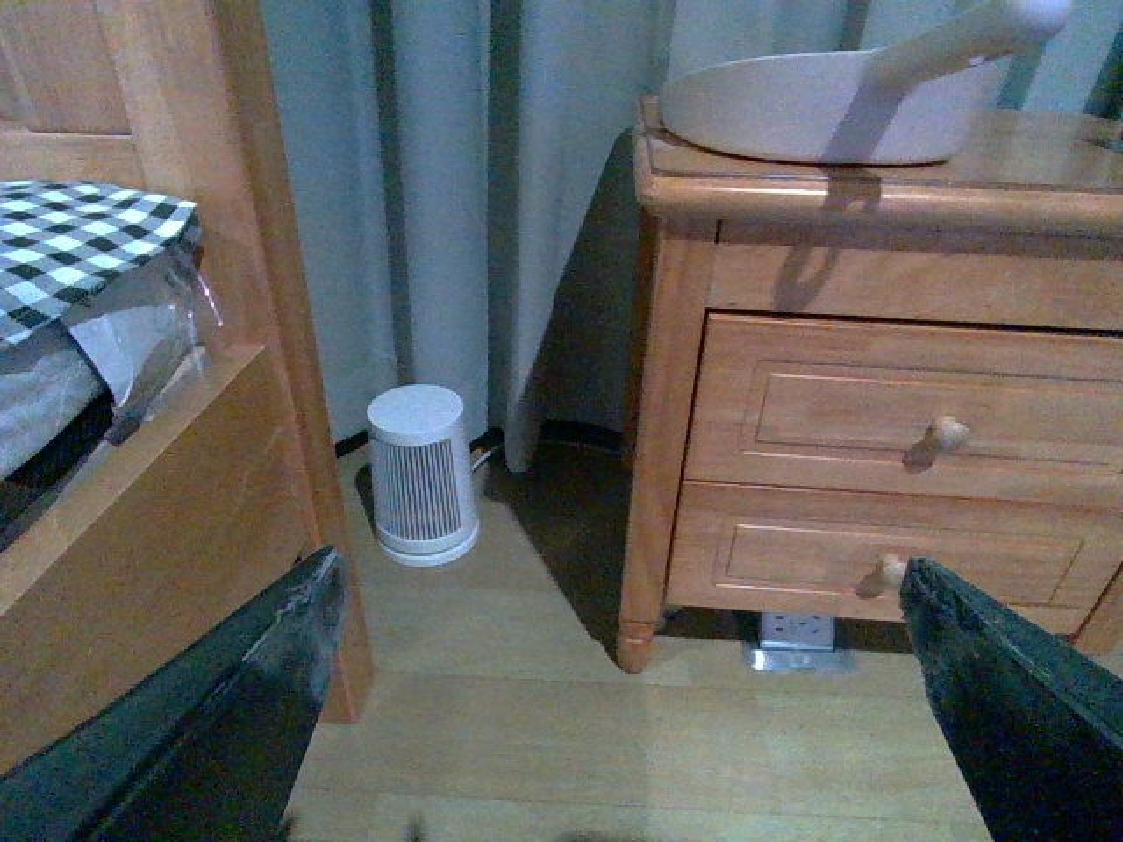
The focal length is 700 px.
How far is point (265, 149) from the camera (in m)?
0.42
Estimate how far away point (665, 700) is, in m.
0.70
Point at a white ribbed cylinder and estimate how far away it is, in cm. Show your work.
Position in the image: (422, 478)
Opposite edges: (413, 384), (430, 566)
Apparent size = sqrt((430 - 413)^2 + (566 - 384)^2) = 183 px
Actual size ≈ 22.3 cm
Distance = focal length * actual size / apparent size = 700 * 22.3 / 183 = 85.3 cm
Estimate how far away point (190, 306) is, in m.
0.41
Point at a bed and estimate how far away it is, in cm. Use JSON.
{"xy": [121, 544], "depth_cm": 30.6}
